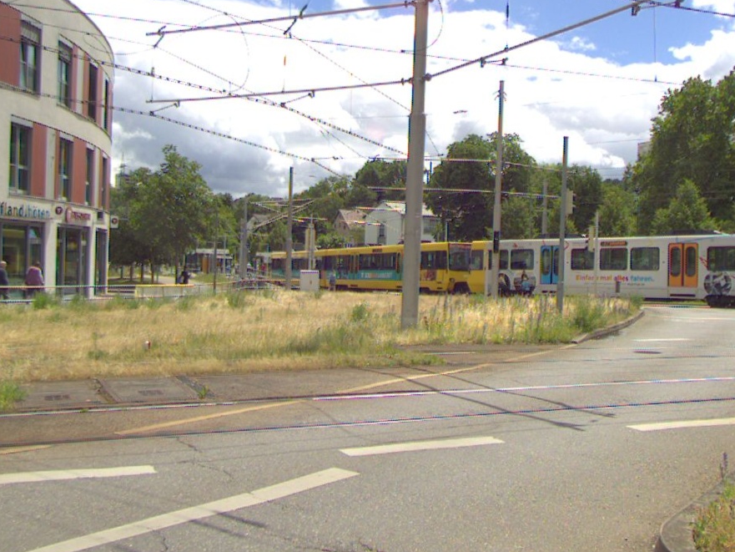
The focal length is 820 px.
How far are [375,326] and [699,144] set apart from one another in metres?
69.2

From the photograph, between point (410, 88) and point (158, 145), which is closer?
point (410, 88)

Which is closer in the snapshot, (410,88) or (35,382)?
(35,382)

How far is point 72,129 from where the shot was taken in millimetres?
37237

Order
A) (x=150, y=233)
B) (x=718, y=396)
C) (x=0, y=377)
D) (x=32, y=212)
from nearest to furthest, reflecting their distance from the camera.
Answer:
(x=0, y=377) < (x=718, y=396) < (x=32, y=212) < (x=150, y=233)

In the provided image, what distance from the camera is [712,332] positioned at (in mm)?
17930

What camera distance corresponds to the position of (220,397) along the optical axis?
8.83 m

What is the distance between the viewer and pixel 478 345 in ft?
48.1

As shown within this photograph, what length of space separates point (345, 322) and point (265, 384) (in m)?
6.17

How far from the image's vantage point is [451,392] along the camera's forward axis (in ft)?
31.1

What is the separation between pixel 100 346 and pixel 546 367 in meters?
6.68

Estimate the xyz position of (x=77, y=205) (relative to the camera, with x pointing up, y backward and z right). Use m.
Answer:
(3.23, -38.12, -13.70)

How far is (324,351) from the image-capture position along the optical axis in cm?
1247

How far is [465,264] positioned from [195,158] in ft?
59.5

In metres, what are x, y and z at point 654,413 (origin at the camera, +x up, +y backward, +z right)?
(-1.32, -8.36, 2.86)

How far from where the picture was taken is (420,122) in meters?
17.1

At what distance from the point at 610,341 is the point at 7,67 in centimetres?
2562

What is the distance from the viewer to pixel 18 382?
8.81 m

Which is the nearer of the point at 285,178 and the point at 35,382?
the point at 35,382

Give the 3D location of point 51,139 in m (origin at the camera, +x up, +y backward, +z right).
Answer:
(5.67, -34.80, -13.68)

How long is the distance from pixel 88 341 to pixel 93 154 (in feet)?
100

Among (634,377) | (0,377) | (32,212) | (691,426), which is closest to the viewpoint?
(691,426)

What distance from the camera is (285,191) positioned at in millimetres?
47543
